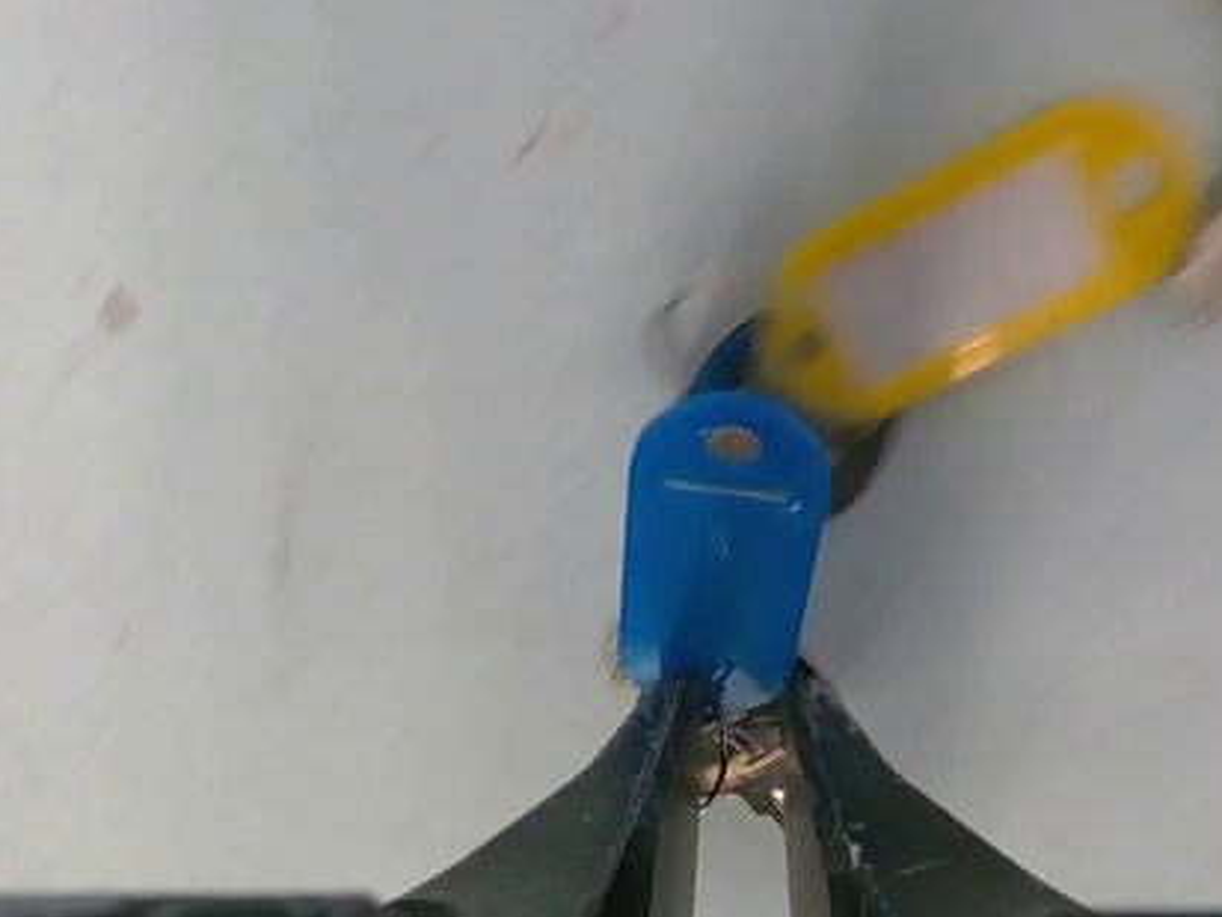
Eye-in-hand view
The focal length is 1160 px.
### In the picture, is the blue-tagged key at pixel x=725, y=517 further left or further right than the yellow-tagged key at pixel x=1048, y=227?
Left.

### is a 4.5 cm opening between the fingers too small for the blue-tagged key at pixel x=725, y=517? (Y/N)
N.

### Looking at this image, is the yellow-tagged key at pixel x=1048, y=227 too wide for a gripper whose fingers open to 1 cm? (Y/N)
Y.

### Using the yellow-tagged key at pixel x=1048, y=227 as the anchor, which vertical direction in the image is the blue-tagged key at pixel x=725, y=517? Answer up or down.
Down.

